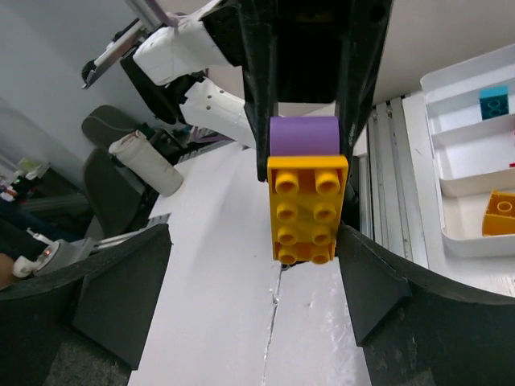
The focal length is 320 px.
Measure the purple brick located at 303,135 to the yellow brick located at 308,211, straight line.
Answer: 35 mm.
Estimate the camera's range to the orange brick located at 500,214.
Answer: 344 mm.
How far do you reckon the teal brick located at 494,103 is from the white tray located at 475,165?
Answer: 87 mm.
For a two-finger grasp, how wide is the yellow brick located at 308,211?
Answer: 31 mm.
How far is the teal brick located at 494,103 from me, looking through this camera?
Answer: 428 mm.
